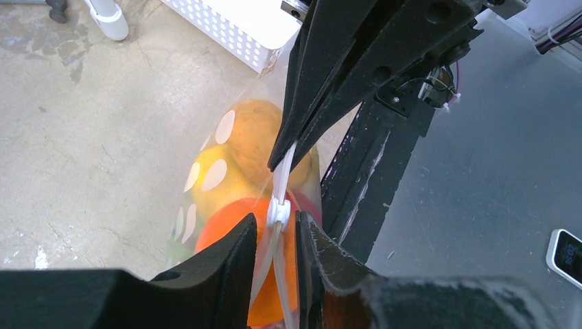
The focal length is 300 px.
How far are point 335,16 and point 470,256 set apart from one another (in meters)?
0.493

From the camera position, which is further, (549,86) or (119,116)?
(549,86)

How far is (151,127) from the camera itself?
1.336 ft

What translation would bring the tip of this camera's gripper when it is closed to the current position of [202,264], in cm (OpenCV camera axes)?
(-1.7, 0.2, -7.0)

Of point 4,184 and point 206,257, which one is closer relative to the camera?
point 206,257

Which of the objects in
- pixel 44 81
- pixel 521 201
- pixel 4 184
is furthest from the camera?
pixel 521 201

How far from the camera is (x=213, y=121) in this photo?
431 millimetres

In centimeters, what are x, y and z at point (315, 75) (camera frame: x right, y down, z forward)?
(0.9, -4.1, 13.1)

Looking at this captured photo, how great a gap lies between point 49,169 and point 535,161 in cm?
79.2

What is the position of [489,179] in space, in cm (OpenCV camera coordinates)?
(34.4, 2.2, 52.0)

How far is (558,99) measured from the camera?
2.025ft

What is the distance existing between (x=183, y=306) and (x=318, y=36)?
10.7 cm

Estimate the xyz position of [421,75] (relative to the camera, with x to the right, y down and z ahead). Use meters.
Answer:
(0.213, -0.156, 0.495)

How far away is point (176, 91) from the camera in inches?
16.87

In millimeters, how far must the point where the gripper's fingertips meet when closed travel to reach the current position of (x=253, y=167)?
59

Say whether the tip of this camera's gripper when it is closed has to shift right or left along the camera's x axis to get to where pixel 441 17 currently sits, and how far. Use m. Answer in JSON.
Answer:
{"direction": "right", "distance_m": 0.058}

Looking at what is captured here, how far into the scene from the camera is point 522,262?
1.620 ft

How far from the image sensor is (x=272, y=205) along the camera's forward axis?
14.8cm

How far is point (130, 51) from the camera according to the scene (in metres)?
0.427

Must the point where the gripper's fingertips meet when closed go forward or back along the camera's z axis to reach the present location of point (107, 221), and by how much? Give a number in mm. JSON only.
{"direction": "forward", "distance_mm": 217}

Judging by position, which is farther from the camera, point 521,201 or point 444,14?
point 521,201

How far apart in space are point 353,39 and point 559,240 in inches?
24.28

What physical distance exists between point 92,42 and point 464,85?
24.88 inches

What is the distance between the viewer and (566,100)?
24.52 inches

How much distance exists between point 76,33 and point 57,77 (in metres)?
0.073

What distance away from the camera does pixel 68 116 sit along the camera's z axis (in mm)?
385

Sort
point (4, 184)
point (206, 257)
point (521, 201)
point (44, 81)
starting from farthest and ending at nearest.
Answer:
point (521, 201) → point (44, 81) → point (4, 184) → point (206, 257)
